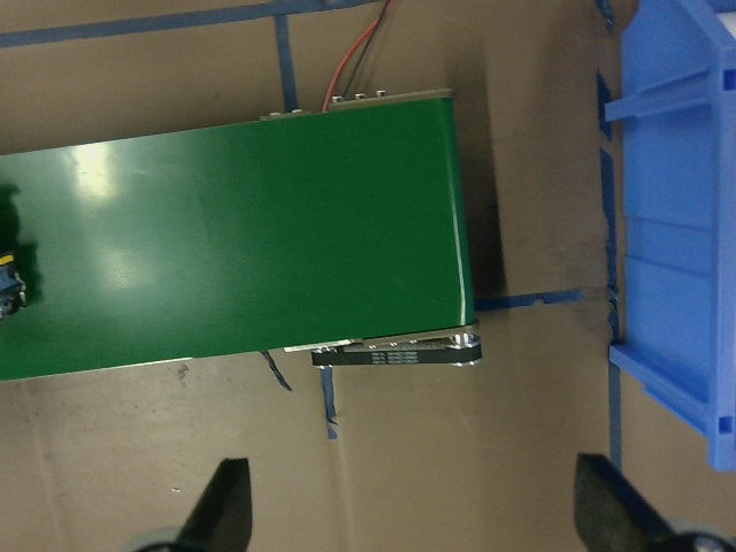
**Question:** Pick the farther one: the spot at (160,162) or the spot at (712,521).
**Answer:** spot at (712,521)

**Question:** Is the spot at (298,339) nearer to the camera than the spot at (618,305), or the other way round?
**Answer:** spot at (298,339)

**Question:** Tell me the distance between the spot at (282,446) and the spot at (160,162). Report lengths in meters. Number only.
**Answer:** 0.251

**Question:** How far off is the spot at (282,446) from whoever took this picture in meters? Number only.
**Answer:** 0.454

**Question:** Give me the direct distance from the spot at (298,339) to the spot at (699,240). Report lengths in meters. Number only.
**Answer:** 0.256

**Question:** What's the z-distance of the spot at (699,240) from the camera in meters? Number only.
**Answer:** 0.315

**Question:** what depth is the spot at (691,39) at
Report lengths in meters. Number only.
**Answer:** 0.296

